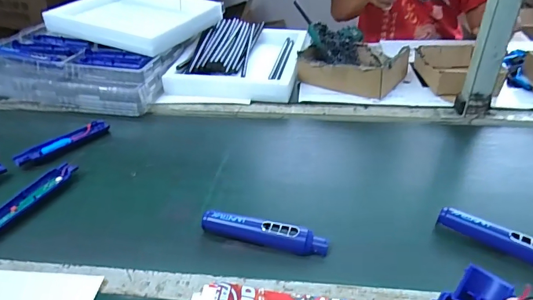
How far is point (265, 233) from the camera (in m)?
0.510
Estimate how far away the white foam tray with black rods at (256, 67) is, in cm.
99.2
